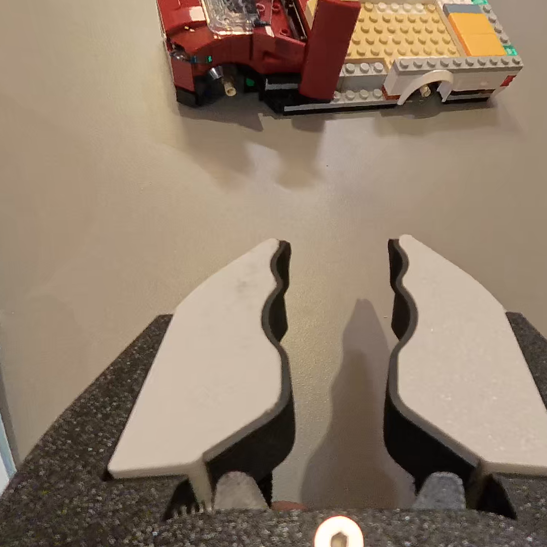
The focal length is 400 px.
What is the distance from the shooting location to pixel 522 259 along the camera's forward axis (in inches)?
7.29

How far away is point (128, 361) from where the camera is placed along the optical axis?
0.09 meters

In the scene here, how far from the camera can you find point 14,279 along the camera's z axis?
162 mm

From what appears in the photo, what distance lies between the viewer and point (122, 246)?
0.17 metres

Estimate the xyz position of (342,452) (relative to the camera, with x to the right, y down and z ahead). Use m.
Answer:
(0.028, 0.067, 0.147)

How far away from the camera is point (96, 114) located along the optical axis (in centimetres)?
19.2

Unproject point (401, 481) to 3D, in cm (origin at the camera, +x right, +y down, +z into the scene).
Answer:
(5.0, 7.9, 14.4)

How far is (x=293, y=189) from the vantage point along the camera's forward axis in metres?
0.19

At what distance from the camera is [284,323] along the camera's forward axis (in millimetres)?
116

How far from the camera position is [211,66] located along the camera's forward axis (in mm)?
178

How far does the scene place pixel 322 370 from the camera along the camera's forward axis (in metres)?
0.16
